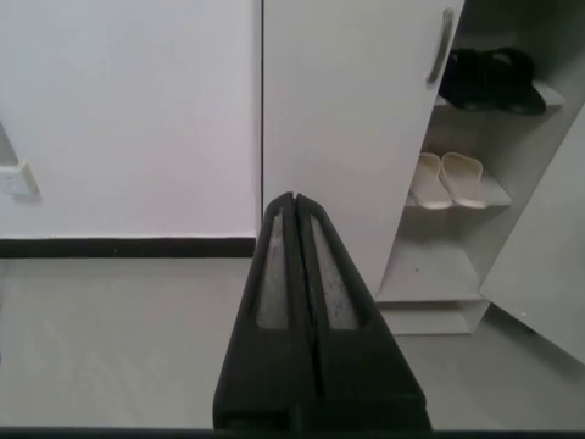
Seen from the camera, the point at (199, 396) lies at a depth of 33.5in.
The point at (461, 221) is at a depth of 40.6in.
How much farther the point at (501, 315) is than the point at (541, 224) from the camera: 12.5in.
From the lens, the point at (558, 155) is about 26.9in away.
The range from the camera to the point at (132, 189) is 38.7in.
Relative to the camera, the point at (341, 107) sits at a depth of 22.9in.
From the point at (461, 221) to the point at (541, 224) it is 11.2in.
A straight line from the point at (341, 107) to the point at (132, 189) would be 24.7in long.
